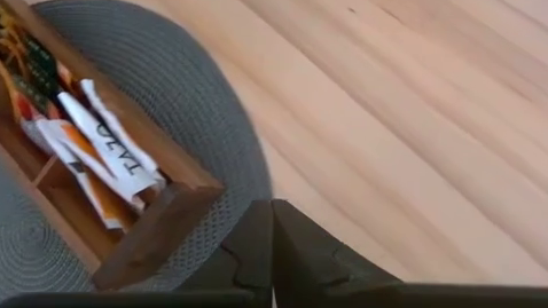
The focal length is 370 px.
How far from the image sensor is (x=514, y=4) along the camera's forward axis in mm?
225

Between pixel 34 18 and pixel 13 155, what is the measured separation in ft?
0.348

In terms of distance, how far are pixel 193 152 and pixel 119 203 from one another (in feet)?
0.243

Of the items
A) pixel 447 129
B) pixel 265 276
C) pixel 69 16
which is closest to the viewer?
pixel 265 276

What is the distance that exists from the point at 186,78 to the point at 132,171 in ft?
0.345

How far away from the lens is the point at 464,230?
0.703 feet

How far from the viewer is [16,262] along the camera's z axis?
26.1 centimetres

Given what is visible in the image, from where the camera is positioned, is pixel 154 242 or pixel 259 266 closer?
pixel 259 266

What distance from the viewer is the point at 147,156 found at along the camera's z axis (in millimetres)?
169

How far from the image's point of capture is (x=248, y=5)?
25.6 centimetres

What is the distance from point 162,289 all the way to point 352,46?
199 millimetres

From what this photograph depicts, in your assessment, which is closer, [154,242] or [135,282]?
[154,242]

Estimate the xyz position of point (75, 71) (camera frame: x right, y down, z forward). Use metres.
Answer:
(-0.117, -0.048, 0.206)

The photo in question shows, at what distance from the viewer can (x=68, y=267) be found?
25.3cm

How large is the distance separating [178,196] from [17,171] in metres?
0.118

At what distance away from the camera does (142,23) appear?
26.8cm

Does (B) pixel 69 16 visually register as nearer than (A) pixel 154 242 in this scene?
No

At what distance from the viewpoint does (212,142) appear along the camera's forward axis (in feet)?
0.806

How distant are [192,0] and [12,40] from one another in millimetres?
122

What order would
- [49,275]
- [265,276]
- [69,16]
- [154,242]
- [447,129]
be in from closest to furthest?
[265,276] < [154,242] < [447,129] < [49,275] < [69,16]

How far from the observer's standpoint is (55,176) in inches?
8.47

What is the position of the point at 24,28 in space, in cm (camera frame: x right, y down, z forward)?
(-14.9, -7.6, 20.7)

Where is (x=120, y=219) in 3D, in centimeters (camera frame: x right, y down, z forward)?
(-7.6, 3.3, 17.8)
